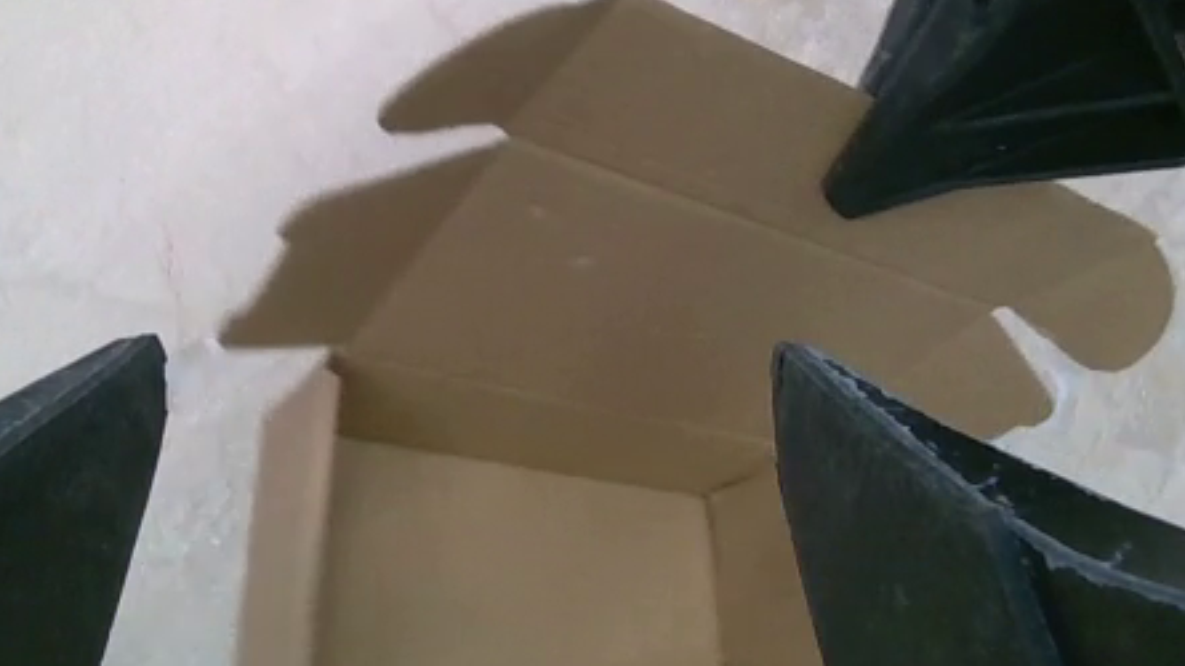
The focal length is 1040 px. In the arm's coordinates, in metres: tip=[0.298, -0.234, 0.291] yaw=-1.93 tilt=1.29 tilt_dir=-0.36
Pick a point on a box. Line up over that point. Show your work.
Box: pixel (523, 550)
Going straight down, the gripper lands at: (474, 538)
Gap right in the picture ≈ 0.016 m
Gap up in the picture ≈ -0.002 m
Picture right, in the arm's axes = (cos(yaw), sin(yaw)) = (cos(-1.93), sin(-1.93)) = (-0.352, -0.936)
Picture up, in the arm's axes = (-sin(yaw), cos(yaw)) = (0.936, -0.352)
Move = gap right · picture right + gap up · picture up = 0.016 · (-0.352, -0.936) + (-0.002) · (0.936, -0.352) = (-0.008, -0.014) m
Goal = tip + move = (0.298, -0.234) + (-0.008, -0.014) = (0.290, -0.248) m
Length of the move = √((-0.008)² + (-0.014)²) = 0.016 m
Lined up to begin with (within 0.02 m)? 0.016 < 0.02, so yes
